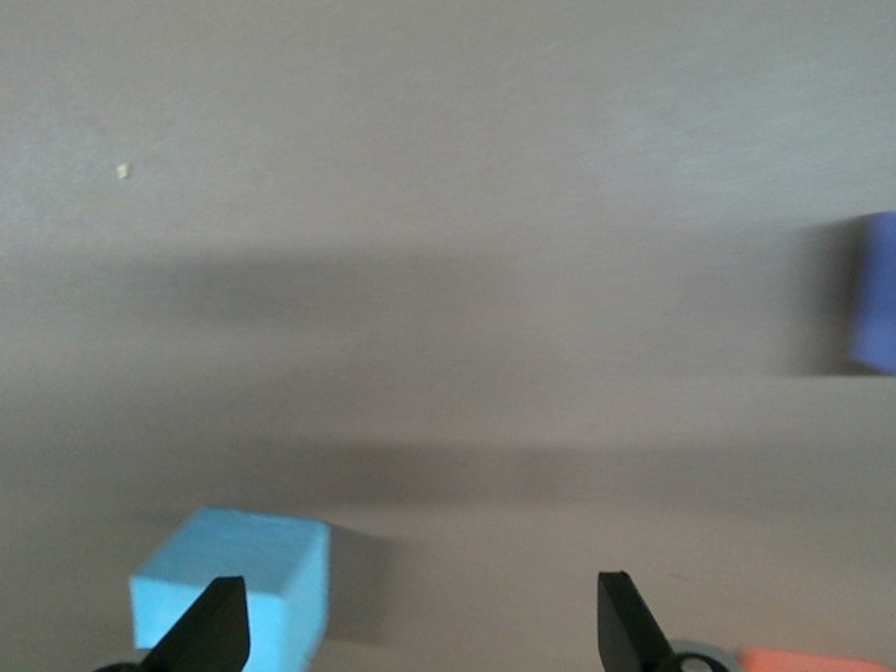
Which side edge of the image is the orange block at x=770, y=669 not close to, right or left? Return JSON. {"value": "left"}
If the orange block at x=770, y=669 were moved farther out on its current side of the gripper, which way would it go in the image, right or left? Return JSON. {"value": "right"}
